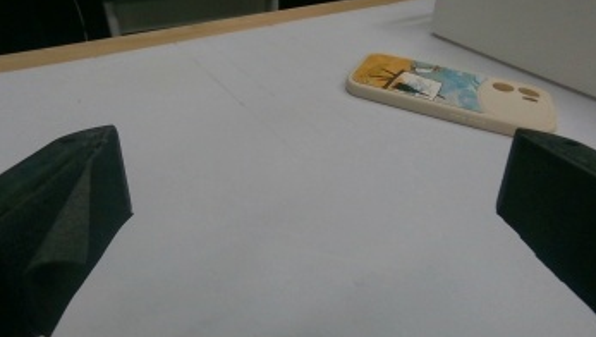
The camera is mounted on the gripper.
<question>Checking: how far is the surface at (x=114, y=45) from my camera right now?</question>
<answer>43.0 centimeters</answer>
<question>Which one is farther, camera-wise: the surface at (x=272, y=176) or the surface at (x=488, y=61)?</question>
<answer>the surface at (x=488, y=61)</answer>
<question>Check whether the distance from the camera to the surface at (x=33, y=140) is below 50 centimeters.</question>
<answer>yes</answer>
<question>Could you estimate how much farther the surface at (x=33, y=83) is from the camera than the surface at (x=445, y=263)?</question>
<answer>12.3 centimeters</answer>
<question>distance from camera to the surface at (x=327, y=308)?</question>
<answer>17.2 centimeters</answer>
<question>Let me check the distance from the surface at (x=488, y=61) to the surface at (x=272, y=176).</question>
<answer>30.4 centimeters</answer>
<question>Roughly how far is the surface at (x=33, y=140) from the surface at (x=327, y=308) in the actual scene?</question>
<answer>23.1 centimeters</answer>
